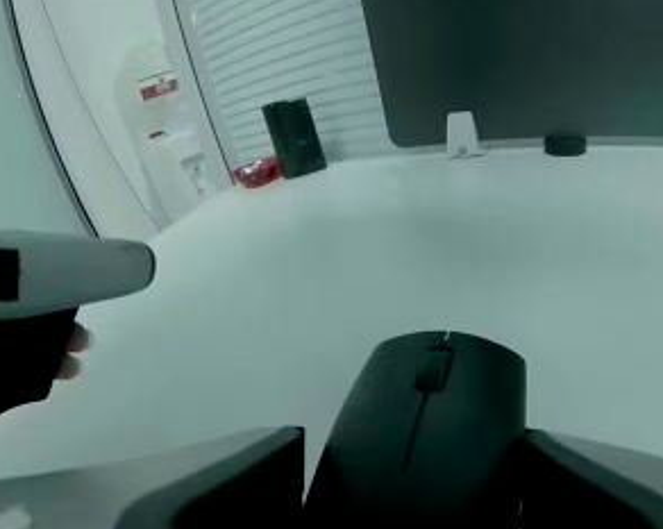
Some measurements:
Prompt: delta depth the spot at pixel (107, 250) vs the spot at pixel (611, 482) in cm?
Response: 9.3 cm

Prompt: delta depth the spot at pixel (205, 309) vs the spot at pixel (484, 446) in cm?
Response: 19.5 cm

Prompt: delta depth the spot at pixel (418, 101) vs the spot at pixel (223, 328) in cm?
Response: 15.8 cm

